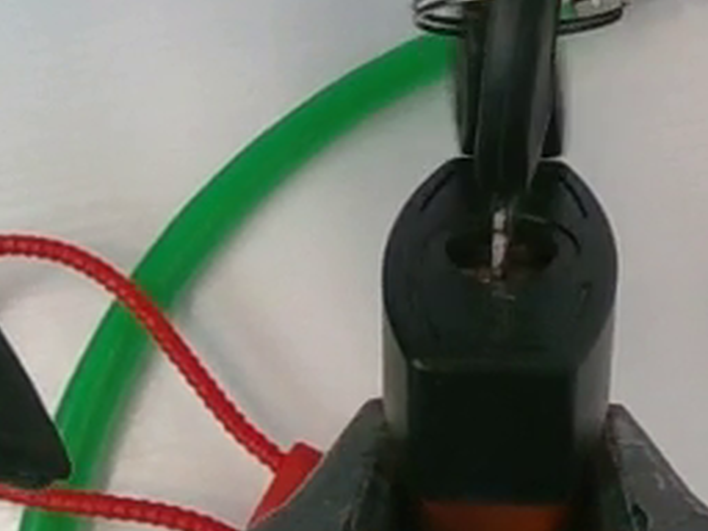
**Give the 3D distance separating the spot at pixel column 203, row 76 and the spot at pixel column 457, row 206. Roughly is fine. Write numbers in words.**
twenty-three centimetres

**which of the spot at pixel column 457, row 206 and the spot at pixel column 607, row 125 does the camera see from farther away**
the spot at pixel column 607, row 125

**Distance of the spot at pixel column 358, row 230 from the lens? Roughly is fine. Write numbers in words.**
thirty-one centimetres

